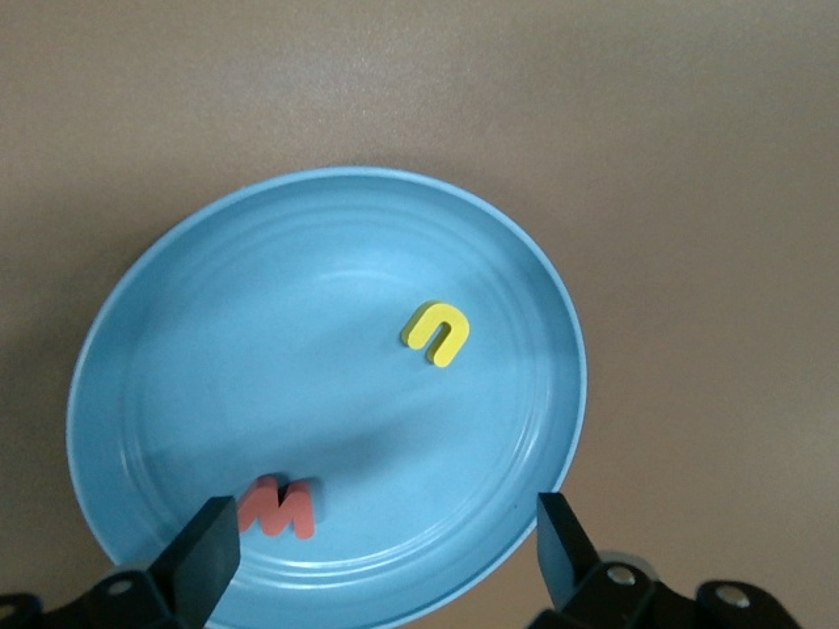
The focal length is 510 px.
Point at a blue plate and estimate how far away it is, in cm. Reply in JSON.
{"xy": [197, 341], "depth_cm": 18.7}
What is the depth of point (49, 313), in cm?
17.5
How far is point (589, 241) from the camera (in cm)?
23.0
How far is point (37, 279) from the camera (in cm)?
17.1
